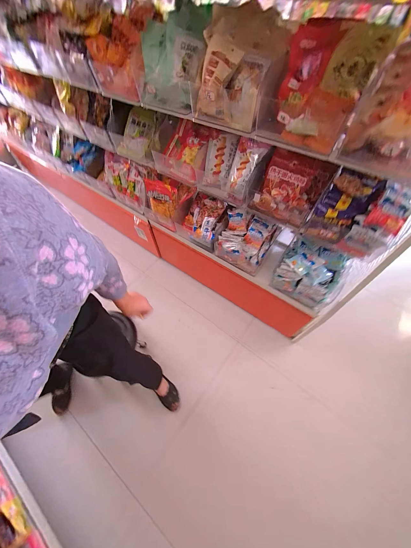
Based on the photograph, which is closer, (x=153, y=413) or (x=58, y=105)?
(x=153, y=413)

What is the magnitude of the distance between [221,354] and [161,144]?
111.6 cm

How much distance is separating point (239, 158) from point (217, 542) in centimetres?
147.9

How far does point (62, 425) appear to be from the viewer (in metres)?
0.868

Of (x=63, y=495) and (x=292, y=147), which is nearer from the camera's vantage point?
(x=292, y=147)

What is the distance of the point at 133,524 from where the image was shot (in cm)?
73.9

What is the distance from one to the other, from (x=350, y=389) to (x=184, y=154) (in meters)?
1.434

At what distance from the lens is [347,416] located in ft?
3.138

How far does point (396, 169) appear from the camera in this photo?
1.613ft

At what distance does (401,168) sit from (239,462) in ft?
4.194

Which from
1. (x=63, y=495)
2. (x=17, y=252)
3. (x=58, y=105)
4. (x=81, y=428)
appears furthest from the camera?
(x=58, y=105)

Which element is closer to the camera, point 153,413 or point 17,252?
point 17,252

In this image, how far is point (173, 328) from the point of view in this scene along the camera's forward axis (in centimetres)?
116.5

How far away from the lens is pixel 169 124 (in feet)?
2.948

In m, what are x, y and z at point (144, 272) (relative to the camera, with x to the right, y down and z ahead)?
(-0.409, -0.006, 1.331)

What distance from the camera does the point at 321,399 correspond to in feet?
3.188

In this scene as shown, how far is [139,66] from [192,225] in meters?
0.598

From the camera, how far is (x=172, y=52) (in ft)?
2.051

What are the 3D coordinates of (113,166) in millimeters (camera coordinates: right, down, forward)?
(-500, -577, 1087)

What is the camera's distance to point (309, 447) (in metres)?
1.162

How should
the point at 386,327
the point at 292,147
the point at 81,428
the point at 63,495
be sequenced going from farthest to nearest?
1. the point at 386,327
2. the point at 81,428
3. the point at 63,495
4. the point at 292,147

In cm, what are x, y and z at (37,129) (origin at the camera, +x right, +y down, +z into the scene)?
(-113.5, -97.6, 136.3)

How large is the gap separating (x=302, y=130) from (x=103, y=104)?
3.203 feet
